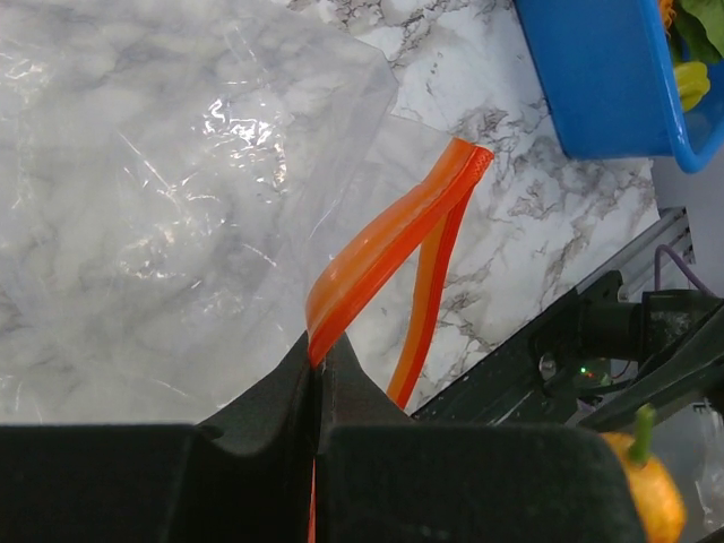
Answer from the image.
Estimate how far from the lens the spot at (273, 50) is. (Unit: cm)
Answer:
Estimated at 33.2 cm.
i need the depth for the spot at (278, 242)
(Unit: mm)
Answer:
About 333 mm.
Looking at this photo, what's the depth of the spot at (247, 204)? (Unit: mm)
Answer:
The spot at (247, 204) sits about 319 mm away.
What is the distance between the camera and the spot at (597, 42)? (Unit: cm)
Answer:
Estimated at 45.4 cm.
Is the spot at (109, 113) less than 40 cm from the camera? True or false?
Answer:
true
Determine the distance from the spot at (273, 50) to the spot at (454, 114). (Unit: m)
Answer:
Roughly 0.181 m in a straight line.
